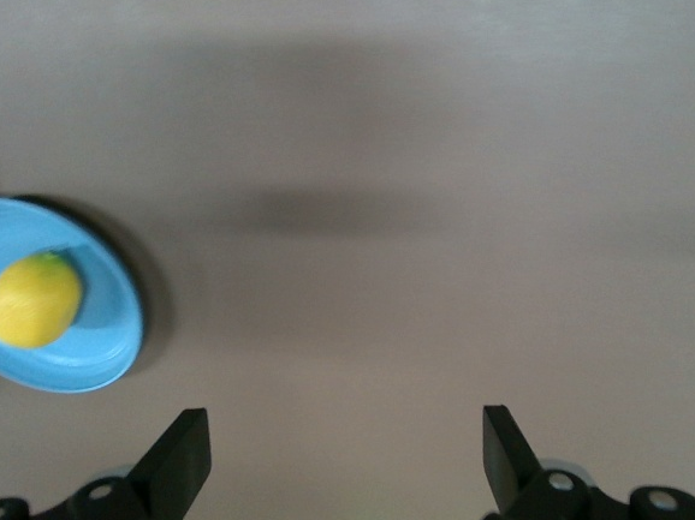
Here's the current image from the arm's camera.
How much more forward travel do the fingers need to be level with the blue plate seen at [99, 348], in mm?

Close to 278 mm.

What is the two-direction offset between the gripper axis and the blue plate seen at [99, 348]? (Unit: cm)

It's 25.6 cm left and 7.5 cm down in the gripper's frame.

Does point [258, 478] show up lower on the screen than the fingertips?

Yes.

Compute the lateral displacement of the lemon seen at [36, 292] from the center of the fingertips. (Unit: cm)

My estimate is 26.5 cm left.

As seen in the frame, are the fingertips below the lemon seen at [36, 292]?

Yes.

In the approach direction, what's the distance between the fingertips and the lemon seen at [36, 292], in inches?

Still 8.4 in.

